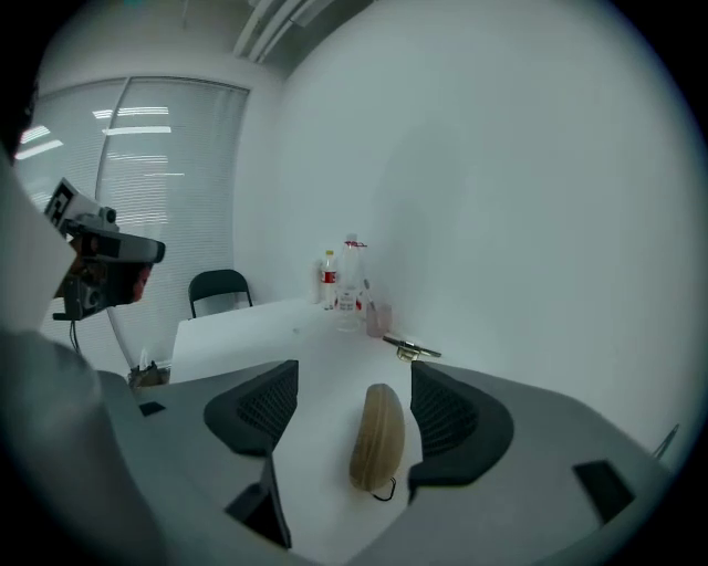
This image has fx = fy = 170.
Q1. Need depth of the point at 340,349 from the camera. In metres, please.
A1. 0.450 metres

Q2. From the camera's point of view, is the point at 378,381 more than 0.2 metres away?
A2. yep

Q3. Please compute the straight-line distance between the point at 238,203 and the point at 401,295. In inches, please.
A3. 53.9 inches

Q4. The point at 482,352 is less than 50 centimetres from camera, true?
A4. yep

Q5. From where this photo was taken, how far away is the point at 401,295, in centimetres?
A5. 47.6 centimetres

